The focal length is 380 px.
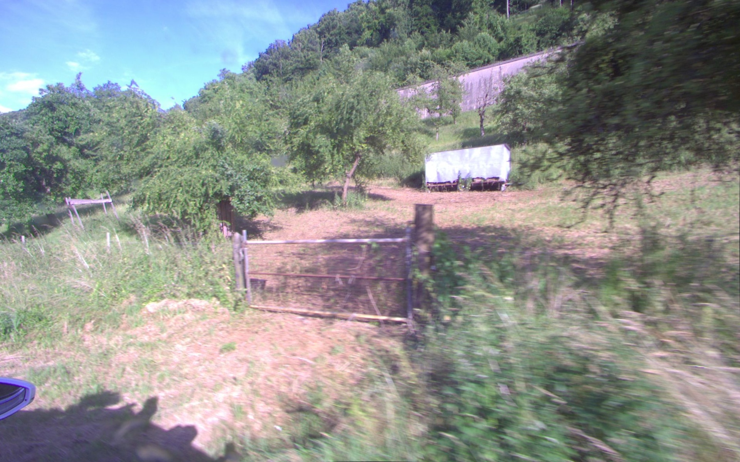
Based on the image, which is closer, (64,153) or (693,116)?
(693,116)

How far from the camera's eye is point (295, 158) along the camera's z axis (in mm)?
18458

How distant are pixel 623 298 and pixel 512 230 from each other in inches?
338

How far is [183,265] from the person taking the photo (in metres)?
6.99

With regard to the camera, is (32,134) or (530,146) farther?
(32,134)

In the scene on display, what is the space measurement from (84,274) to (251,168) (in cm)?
683

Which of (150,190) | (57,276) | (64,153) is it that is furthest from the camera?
(64,153)

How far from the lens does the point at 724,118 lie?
131 inches

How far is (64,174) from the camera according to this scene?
74.6 feet

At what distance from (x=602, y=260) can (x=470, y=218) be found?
716cm

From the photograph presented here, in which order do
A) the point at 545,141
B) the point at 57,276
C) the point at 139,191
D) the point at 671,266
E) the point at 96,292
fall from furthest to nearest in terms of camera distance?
1. the point at 139,191
2. the point at 57,276
3. the point at 96,292
4. the point at 545,141
5. the point at 671,266

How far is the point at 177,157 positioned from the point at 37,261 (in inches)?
179

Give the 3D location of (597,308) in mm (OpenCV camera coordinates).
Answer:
(2479, 745, 4139)

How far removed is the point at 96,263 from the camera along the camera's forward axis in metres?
8.45

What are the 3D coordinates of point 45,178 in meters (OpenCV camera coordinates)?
(-19.71, -3.46, 22.94)

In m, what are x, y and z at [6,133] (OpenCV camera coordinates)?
(-17.69, -4.89, 18.39)

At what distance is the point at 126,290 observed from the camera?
23.4ft

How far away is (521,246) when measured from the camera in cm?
1044

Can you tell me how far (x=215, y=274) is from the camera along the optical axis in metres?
6.89

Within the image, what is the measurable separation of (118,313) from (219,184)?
19.5 feet

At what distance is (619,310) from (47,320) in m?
8.30

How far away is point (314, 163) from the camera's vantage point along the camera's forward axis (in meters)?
17.9

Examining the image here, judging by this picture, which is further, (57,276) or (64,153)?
(64,153)
